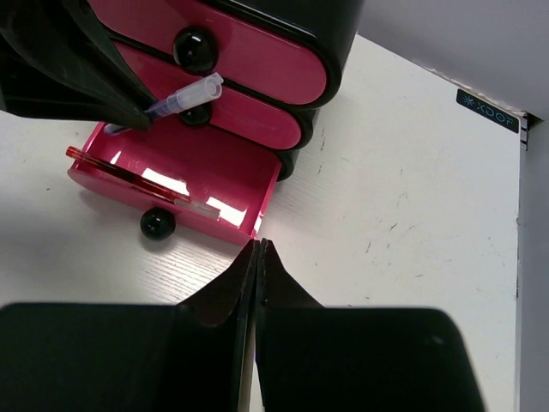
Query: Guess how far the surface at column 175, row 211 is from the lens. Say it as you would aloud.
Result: Twenty-nine centimetres.
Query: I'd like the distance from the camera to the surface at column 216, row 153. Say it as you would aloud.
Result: Thirty-six centimetres.
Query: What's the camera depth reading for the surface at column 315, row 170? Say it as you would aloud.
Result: Thirty-nine centimetres.
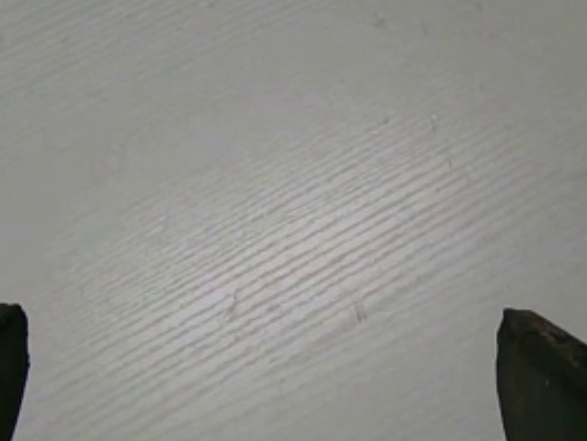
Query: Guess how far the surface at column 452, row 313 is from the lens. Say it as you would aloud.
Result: Thirty-two centimetres.
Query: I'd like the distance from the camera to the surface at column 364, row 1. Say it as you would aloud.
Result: Thirty-five centimetres.
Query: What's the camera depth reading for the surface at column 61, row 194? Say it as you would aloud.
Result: Thirty-four centimetres.
